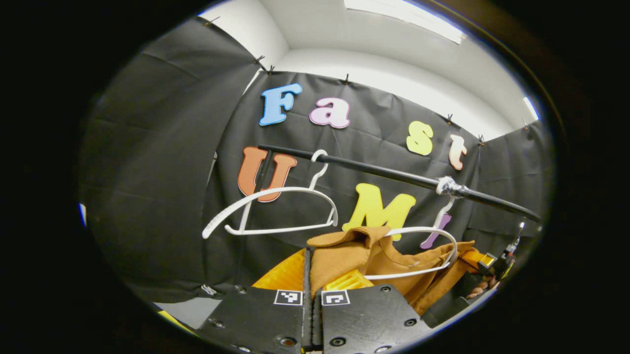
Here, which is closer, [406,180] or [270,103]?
[406,180]

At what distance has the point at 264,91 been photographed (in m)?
0.796

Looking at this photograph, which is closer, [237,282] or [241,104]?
[237,282]

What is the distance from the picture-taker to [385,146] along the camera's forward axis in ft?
2.309

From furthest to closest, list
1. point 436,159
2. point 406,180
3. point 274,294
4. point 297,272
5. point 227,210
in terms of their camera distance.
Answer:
point 436,159 > point 406,180 > point 227,210 > point 297,272 > point 274,294

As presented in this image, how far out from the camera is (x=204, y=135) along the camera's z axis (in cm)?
61.9

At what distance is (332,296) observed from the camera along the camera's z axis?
0.061m

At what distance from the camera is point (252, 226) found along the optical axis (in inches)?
27.71

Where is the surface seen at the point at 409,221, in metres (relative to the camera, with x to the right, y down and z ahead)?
(0.460, 0.238, 0.636)

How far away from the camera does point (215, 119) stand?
0.647m

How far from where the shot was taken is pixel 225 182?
0.732 meters

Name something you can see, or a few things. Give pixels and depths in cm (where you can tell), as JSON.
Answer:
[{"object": "brown garment", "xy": [344, 253]}, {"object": "black rail", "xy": [384, 172], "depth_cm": 22.5}, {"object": "bare hanger", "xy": [275, 209]}]

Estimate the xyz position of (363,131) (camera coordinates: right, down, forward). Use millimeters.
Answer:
(244, -274, 725)

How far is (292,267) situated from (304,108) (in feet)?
2.739

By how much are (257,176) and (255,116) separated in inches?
15.73

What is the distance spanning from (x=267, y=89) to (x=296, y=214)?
2.796 ft

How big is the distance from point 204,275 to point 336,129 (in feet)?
4.282

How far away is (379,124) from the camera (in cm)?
72.3
